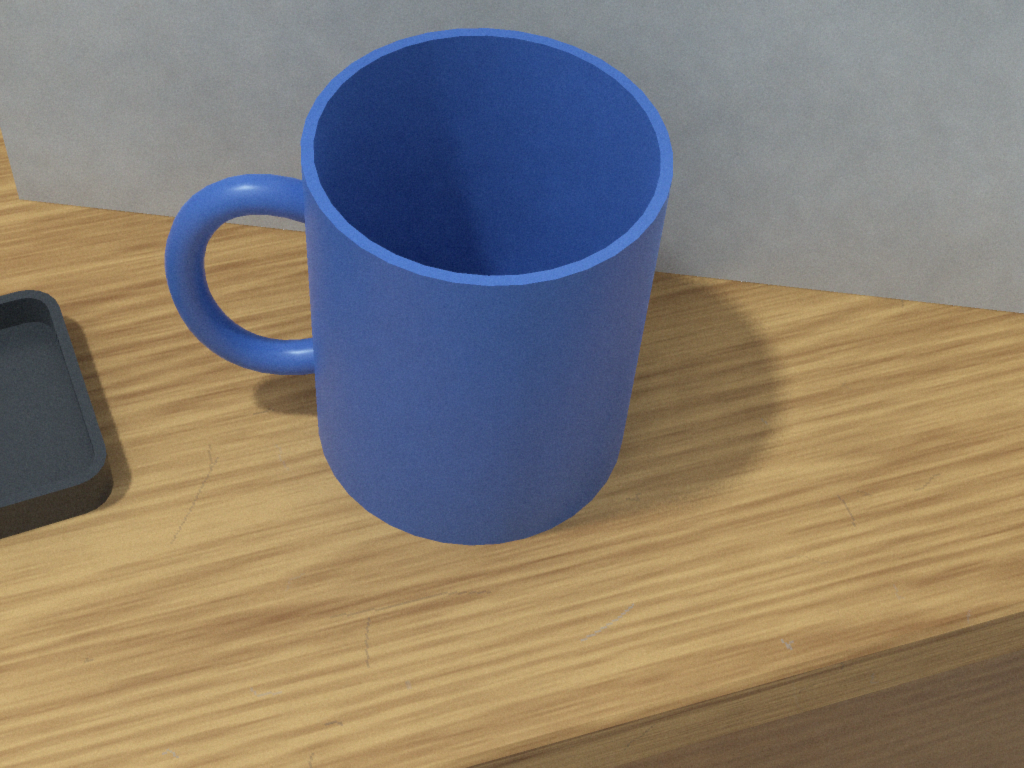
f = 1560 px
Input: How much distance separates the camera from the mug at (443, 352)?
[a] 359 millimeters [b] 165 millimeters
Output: [a]
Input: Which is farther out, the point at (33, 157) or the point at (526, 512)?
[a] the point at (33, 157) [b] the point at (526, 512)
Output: [a]
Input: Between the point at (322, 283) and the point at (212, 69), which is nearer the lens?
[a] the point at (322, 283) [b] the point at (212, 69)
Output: [a]
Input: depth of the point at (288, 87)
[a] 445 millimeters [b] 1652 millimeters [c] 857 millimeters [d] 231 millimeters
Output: [a]
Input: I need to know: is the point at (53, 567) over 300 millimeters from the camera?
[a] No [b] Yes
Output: [b]
